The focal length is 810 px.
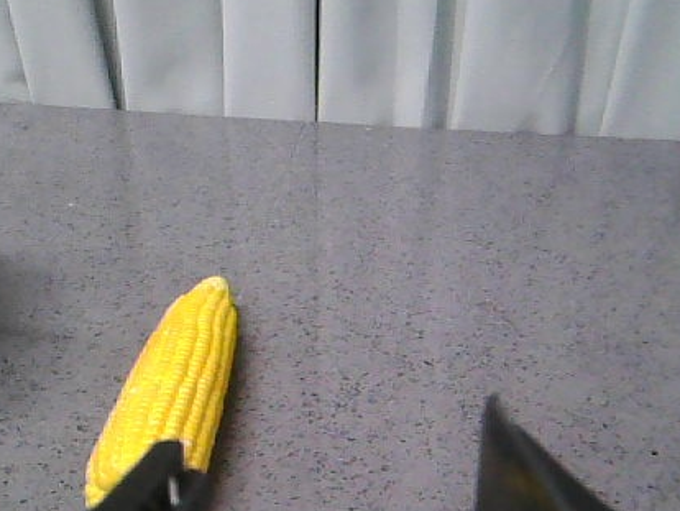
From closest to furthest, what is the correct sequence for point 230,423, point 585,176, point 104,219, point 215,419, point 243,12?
point 215,419 → point 230,423 → point 104,219 → point 585,176 → point 243,12

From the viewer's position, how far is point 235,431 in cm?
42.2

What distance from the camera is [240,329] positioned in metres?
0.498

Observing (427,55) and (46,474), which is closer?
(46,474)

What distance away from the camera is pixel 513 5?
2.341ft

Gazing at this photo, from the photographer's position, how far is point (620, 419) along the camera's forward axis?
0.437 m

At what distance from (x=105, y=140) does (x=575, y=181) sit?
0.415 meters

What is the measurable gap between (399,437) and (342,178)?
1.015 feet

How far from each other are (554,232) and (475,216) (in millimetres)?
60

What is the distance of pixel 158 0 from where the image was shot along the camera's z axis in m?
0.751

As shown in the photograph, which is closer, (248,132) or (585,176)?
(585,176)

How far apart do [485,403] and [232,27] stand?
1.523ft

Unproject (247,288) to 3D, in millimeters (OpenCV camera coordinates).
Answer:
(-62, 22, 537)

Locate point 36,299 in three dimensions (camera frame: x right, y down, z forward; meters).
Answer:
(-0.196, 0.029, 0.519)

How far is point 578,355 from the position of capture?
0.483 meters

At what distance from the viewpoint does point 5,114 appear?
0.782 meters

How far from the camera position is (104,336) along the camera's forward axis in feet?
1.604

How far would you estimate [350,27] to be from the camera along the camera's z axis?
0.740 metres

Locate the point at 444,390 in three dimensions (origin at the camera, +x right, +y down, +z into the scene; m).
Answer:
(0.058, 0.076, 0.454)

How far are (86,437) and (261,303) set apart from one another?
0.149 meters

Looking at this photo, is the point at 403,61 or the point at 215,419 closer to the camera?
the point at 215,419

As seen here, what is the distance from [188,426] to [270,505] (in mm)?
57

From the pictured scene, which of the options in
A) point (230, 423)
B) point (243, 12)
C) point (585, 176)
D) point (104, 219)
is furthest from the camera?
point (243, 12)
